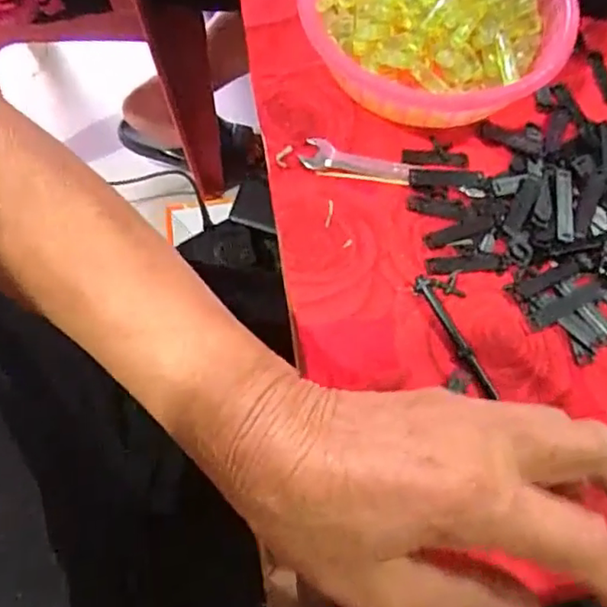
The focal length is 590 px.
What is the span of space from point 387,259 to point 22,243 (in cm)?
19.6

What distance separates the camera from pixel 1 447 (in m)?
0.28

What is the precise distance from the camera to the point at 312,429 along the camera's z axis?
21.2 cm

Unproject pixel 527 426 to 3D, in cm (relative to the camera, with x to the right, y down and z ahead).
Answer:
(7.9, 4.3, 21.0)

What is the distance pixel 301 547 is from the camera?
0.20 meters

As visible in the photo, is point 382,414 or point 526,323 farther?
point 526,323

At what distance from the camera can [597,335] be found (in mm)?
330

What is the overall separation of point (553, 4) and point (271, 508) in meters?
0.36

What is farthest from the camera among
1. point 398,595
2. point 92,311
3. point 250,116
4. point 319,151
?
point 250,116

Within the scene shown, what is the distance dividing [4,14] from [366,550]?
638 mm

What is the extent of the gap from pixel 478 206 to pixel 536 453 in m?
0.19

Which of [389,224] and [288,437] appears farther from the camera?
[389,224]

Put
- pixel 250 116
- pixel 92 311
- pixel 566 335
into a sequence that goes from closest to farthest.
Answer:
pixel 92 311
pixel 566 335
pixel 250 116

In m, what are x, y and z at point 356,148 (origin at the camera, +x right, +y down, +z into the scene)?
(0.034, -0.099, 0.373)

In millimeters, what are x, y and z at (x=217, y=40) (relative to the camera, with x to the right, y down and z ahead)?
(-108, -332, 729)

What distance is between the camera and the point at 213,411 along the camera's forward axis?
21.3cm

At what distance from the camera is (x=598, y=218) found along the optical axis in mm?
350

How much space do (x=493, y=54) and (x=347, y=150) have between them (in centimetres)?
11.5

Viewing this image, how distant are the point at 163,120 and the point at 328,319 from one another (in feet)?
1.91

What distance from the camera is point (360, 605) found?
20.1cm

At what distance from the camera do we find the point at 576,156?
14.24 inches

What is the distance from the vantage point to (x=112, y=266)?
8.88 inches

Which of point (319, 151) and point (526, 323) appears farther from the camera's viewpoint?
point (319, 151)
